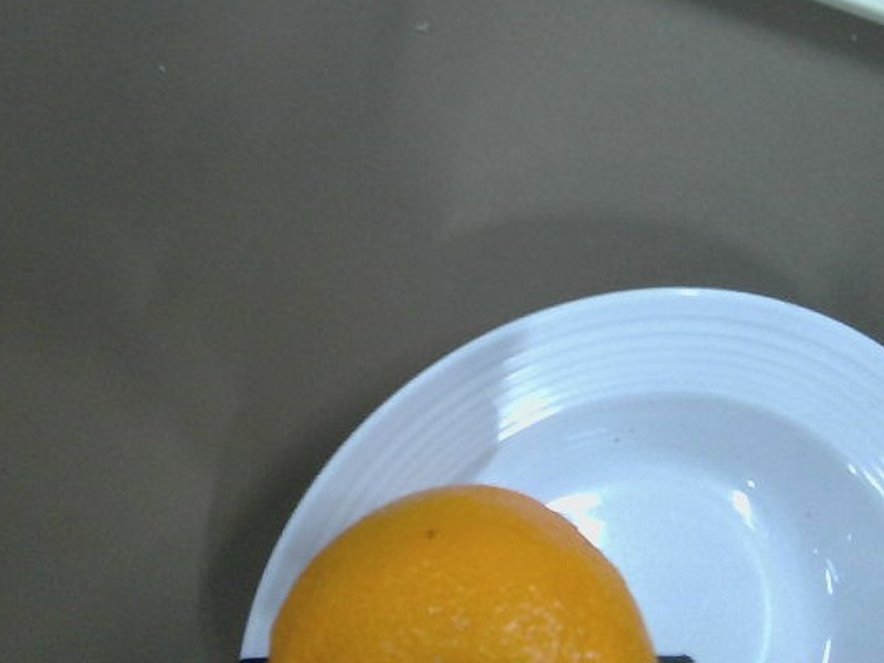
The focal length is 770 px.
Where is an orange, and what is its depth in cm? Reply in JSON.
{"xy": [466, 582], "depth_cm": 13.6}
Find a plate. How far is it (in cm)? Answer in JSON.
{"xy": [707, 447], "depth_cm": 21.0}
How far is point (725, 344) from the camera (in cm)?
19.3
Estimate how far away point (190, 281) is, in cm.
20.4
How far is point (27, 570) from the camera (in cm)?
20.7
